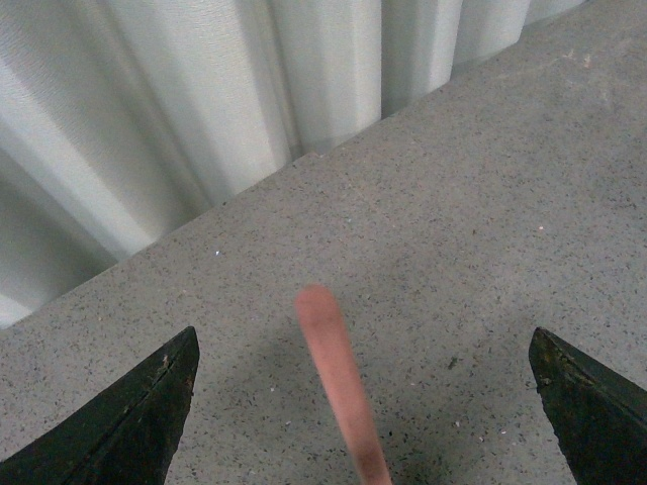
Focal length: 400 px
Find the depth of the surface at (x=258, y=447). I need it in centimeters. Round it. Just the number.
25

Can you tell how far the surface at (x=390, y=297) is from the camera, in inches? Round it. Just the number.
12

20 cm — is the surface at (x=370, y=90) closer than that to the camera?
no

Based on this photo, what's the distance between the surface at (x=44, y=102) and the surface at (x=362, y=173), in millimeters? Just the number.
248

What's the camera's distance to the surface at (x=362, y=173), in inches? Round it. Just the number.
15

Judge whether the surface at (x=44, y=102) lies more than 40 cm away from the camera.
no

